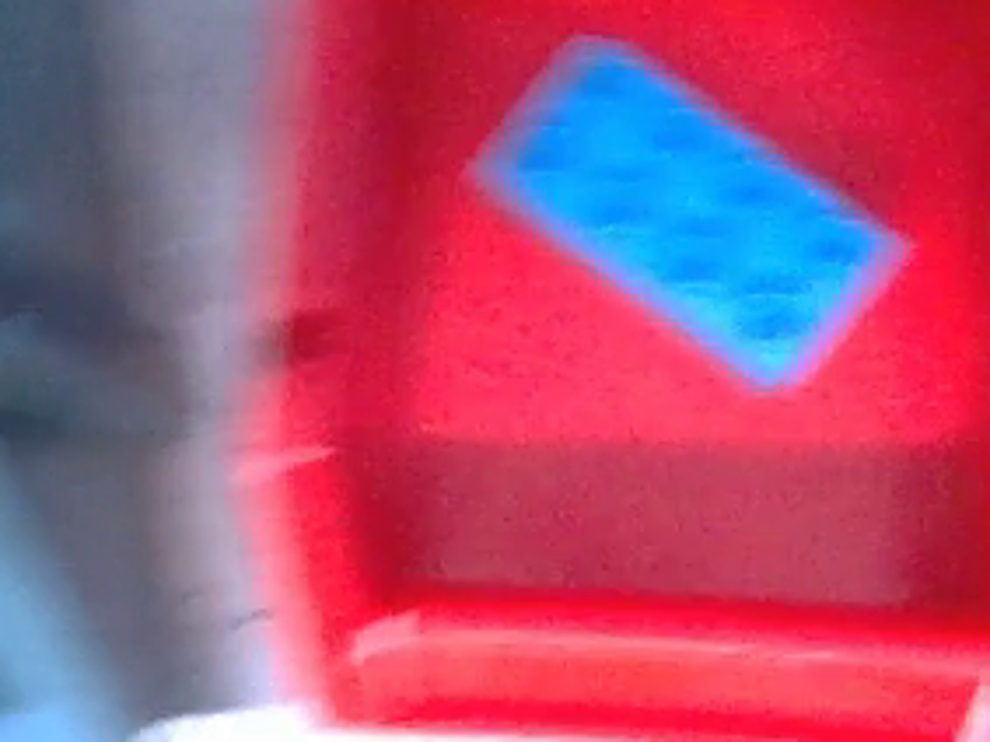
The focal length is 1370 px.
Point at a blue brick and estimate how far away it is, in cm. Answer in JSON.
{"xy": [753, 257], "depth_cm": 23.2}
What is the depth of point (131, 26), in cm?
28.0
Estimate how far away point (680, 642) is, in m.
0.204
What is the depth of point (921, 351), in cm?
24.5
